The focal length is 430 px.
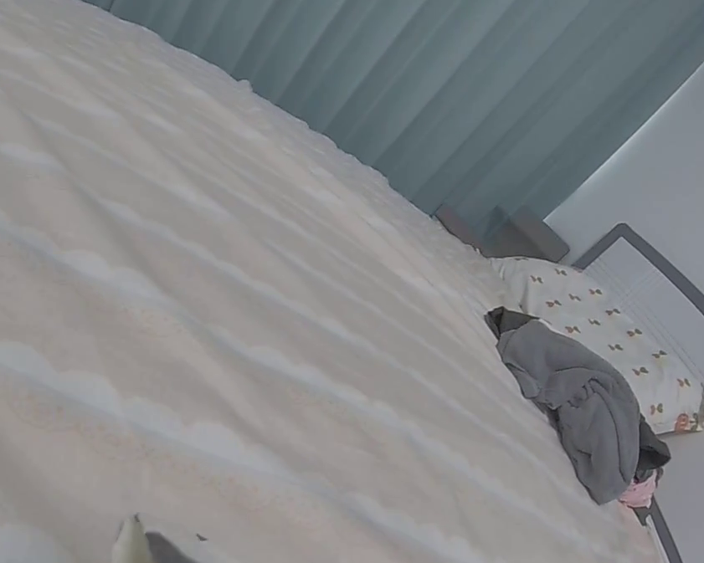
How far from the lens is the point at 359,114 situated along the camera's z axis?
149.7cm

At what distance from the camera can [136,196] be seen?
28.7cm

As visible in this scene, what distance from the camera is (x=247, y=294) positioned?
28.1cm

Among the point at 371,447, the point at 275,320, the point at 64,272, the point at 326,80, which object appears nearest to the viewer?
the point at 64,272

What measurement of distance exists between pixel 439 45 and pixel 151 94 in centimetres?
117.3

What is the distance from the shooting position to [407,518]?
0.728 ft

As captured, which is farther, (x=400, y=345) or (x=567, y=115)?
(x=567, y=115)

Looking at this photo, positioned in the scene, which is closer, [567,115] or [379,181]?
[379,181]

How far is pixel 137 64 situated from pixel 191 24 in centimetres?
76.1

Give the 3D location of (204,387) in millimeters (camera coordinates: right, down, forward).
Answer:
(-67, 47, 189)

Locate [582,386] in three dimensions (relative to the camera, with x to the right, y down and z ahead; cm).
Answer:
(36.4, 14.1, 65.9)

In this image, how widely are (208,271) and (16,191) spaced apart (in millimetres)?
126

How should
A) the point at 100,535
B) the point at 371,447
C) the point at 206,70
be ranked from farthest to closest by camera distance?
the point at 206,70 > the point at 371,447 > the point at 100,535

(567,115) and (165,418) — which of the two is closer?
(165,418)

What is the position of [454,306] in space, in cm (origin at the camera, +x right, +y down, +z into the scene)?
(15.4, 3.4, 67.5)

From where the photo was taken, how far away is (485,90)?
1.540m

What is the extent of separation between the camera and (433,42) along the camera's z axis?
1.416 m

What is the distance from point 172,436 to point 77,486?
0.157ft

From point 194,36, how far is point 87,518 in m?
1.460

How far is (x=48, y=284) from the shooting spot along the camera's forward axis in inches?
6.65

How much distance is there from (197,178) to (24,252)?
22.2 cm

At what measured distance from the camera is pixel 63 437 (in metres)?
0.120

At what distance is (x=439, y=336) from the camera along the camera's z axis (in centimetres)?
51.1
